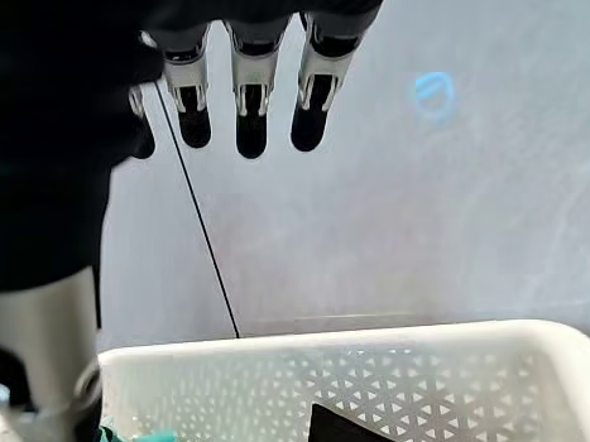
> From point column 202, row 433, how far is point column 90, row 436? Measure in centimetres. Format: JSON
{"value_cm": 25.8}
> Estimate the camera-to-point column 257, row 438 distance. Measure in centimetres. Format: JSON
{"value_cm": 31.2}
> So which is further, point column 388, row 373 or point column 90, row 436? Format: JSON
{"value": "point column 388, row 373"}
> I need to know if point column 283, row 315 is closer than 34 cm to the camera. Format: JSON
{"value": false}
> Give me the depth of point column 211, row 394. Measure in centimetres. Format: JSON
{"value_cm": 32.6}
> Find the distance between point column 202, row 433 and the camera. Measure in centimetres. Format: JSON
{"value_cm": 33.0}
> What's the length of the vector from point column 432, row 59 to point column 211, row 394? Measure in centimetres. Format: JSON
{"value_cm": 43.7}
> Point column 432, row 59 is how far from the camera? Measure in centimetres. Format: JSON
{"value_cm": 50.8}
